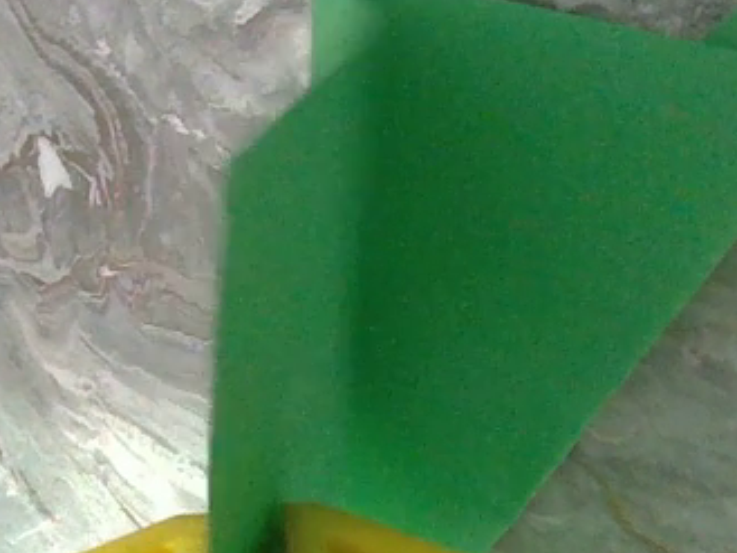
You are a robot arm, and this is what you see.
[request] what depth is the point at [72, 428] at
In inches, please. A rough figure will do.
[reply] about 12 inches
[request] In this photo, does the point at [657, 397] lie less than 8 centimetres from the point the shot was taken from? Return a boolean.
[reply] false
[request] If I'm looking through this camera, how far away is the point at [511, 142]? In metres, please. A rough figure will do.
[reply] about 0.11 metres
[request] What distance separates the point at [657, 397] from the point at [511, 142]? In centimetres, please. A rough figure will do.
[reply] about 4 centimetres
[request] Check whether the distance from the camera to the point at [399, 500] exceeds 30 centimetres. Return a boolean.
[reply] false
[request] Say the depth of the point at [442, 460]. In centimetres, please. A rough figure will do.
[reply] about 14 centimetres
